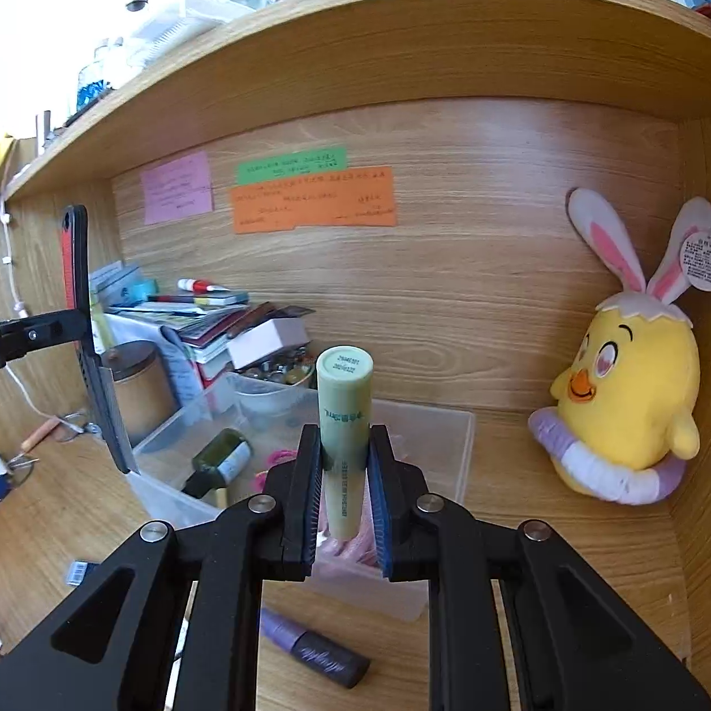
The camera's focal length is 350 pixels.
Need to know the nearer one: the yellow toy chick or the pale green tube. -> the pale green tube
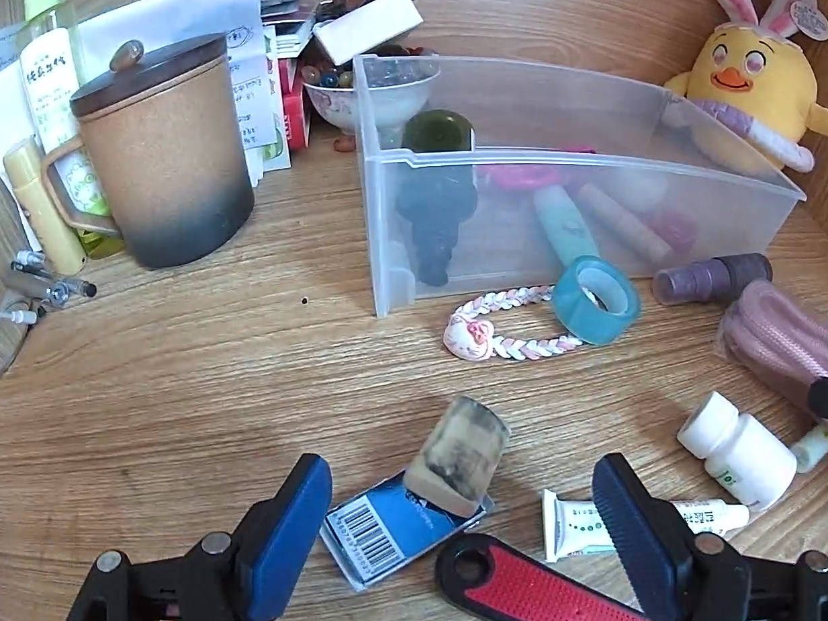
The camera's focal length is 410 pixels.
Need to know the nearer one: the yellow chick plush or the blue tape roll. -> the blue tape roll
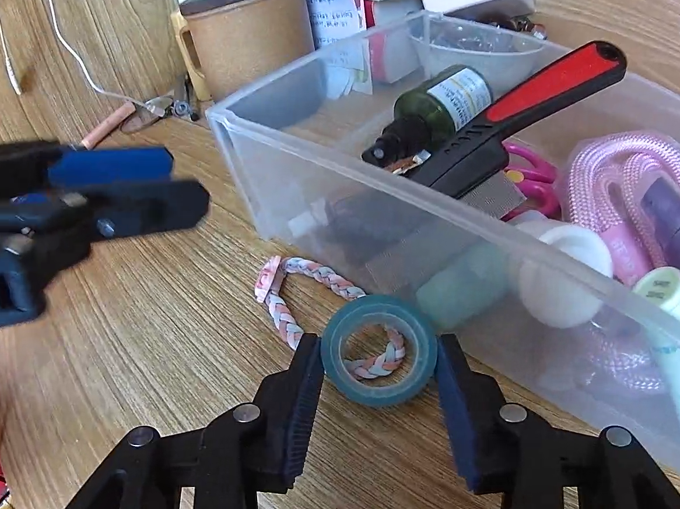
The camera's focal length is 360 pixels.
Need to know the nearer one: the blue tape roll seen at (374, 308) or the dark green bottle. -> the blue tape roll
